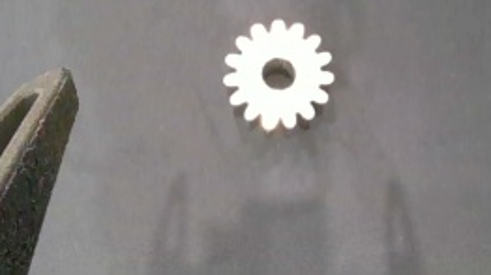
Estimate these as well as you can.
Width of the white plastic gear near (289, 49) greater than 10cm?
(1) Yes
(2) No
(2)
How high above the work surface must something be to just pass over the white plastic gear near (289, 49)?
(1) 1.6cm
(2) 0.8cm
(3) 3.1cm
(3)
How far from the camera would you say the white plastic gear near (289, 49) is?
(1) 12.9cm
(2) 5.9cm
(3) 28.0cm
(3)
